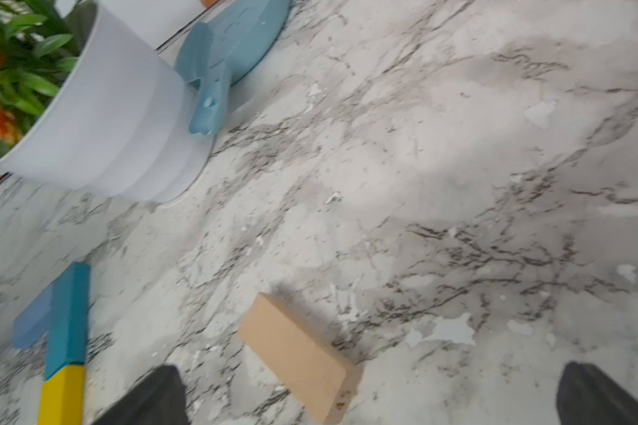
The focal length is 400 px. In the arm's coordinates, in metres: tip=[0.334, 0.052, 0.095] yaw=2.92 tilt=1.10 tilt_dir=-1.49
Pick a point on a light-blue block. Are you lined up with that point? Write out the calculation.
Light-blue block: at (68, 334)
Spot straight below the gripper: (477, 406)
Offset right in the image: about -0.322 m
Offset up in the image: about 0.049 m
Image right, in the arm's axes = (cos(yaw), sin(yaw)) = (cos(2.92), sin(2.92)) = (-0.976, 0.220)
Image up, in the arm's axes = (-sin(yaw), cos(yaw)) = (-0.220, -0.976)
Move = offset right * image right + offset up * image up = -0.322 * (-0.976, 0.220) + 0.049 * (-0.220, -0.976) = (0.303, -0.119) m
Target = tip + move = (0.334, 0.052) + (0.303, -0.119) = (0.637, -0.067) m
Length of the move = sqrt(0.303^2 + (-0.119)^2) = 0.326 m
Lined up (within 0.02 m)? 0.326 >= 0.02, so no
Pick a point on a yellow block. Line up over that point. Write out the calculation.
Yellow block: at (60, 407)
Spot straight below the gripper: (477, 406)
Offset right in the image: about -0.301 m
Offset up in the image: about 0.002 m
Image right, in the arm's axes = (cos(yaw), sin(yaw)) = (cos(2.92), sin(2.92)) = (-0.976, 0.220)
Image up, in the arm's axes = (-sin(yaw), cos(yaw)) = (-0.220, -0.976)
Move = offset right * image right + offset up * image up = -0.301 * (-0.976, 0.220) + 0.002 * (-0.220, -0.976) = (0.293, -0.068) m
Target = tip + move = (0.334, 0.052) + (0.293, -0.068) = (0.627, -0.016) m
Length of the move = sqrt(0.293^2 + (-0.068)^2) = 0.301 m
Lined up before the move (within 0.02 m)? 0.301 >= 0.02, so no
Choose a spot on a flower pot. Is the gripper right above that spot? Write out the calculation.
Flower pot: at (111, 142)
Spot straight below the gripper: (477, 406)
Offset right in the image: about -0.207 m
Offset up in the image: about 0.145 m
Image right, in the arm's axes = (cos(yaw), sin(yaw)) = (cos(2.92), sin(2.92)) = (-0.976, 0.220)
Image up, in the arm's axes = (-sin(yaw), cos(yaw)) = (-0.220, -0.976)
Move = offset right * image right + offset up * image up = -0.207 * (-0.976, 0.220) + 0.145 * (-0.220, -0.976) = (0.170, -0.187) m
Target = tip + move = (0.334, 0.052) + (0.170, -0.187) = (0.504, -0.135) m
Length of the move = sqrt(0.170^2 + (-0.187)^2) = 0.253 m
Lined up (within 0.02 m)? 0.253 >= 0.02, so no
